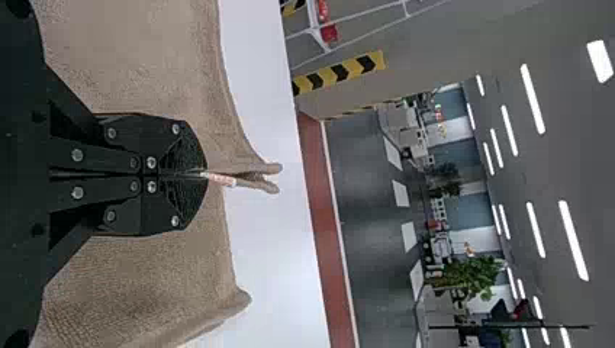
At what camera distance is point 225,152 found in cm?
34.0

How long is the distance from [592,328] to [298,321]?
23.034ft

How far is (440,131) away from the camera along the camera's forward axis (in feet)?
46.054

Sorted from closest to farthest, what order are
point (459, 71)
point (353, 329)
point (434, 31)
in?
1. point (434, 31)
2. point (459, 71)
3. point (353, 329)

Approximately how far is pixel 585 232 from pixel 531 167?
2375mm

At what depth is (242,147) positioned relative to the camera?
1.181 feet

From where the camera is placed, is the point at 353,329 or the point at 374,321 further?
the point at 374,321

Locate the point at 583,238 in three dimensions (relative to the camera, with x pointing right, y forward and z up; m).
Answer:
(4.100, 4.711, -0.995)

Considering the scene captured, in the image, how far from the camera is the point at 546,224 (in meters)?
6.504

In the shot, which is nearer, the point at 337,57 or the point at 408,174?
the point at 337,57

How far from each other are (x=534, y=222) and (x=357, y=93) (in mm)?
6918

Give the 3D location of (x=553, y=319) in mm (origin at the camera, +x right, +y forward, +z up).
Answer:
(5813, 7525, -3549)

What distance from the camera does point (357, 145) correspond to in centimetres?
453.9

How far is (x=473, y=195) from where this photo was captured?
1445.6 cm

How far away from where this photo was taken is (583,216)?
4535 mm

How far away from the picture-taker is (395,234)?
18.839 ft

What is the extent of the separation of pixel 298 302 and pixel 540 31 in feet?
7.885

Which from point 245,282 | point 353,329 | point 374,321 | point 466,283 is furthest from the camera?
point 466,283

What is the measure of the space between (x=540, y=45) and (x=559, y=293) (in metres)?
6.691

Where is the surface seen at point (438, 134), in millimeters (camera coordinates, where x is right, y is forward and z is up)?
(5691, 14135, 1736)

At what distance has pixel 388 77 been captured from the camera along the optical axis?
231.1 cm

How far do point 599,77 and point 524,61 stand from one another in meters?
1.618

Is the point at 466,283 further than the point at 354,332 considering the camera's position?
Yes
